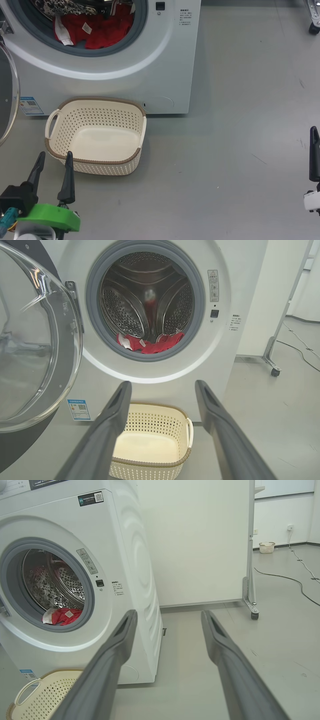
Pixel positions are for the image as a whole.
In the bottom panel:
Would the white panel at x=200, y=540 be more than 70 centimetres from the camera in this shot?
1. Yes
2. No
Answer:
1
nearer the camera? the spot at x=248, y=594 or the spot at x=214, y=687
1. the spot at x=214, y=687
2. the spot at x=248, y=594
Answer:
1
Estimate depth: the spot at x=265, y=506.
1. 116.3 centimetres
2. 187.3 centimetres
3. 301.7 centimetres
Answer:
3
I want to know how far the spot at x=129, y=623 is from the camera.
1. 9.7 centimetres
2. 67.2 centimetres
3. 35.2 centimetres
4. 18.5 centimetres
Answer:
1
How much larger is the depth of the spot at x=305, y=673 than that of the spot at x=236, y=676?
1. 54.4 centimetres
2. 90.8 centimetres
3. 151.3 centimetres
Answer:
1
95 centimetres: is the spot at x=309, y=695 farther than that from the camera?
1. No
2. Yes
Answer:
1
